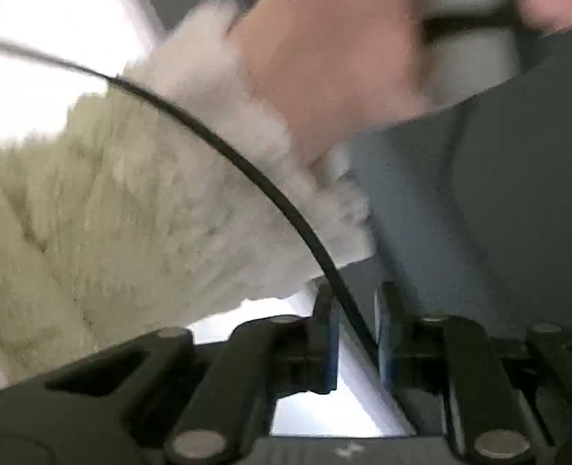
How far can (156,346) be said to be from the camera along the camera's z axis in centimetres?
9.0

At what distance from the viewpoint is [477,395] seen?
70 mm

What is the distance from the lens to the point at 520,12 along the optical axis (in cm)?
15.9

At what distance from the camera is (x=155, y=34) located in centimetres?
73.1

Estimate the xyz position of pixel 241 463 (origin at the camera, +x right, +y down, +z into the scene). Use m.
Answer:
(-0.006, 0.030, 0.062)

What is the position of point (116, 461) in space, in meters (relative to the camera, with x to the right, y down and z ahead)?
(-0.023, 0.030, 0.061)

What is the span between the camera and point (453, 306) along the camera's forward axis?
0.877 meters

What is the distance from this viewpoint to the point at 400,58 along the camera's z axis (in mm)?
179

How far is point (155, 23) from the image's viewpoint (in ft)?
2.388

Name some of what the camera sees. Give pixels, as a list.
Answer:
- fluffy pale green sleeve (51, 187)
- black cable (221, 148)

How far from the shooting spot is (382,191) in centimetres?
82.7
